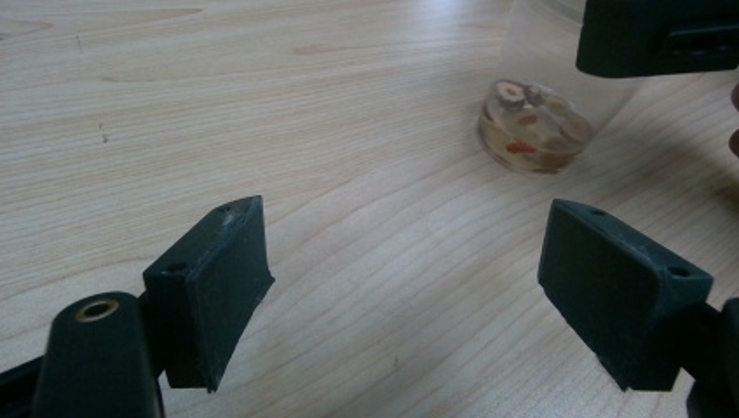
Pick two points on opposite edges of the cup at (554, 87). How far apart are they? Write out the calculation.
True size: about 5.6 cm
Edge pixels: (493, 69), (622, 107)
Apparent size = sqrt((622 - 493)^2 + (107 - 69)^2) = 134 px
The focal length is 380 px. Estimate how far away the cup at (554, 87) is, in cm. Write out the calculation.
Distance = focal length * true size / apparent size = 380 * 5.6 / 134 = 15.9 cm
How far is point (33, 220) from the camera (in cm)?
12.7
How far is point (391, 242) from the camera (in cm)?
14.4
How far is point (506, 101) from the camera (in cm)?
16.8
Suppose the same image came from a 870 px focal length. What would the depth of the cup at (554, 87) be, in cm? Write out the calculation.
Distance = focal length * true size / apparent size = 870 * 5.6 / 134 = 36.4 cm
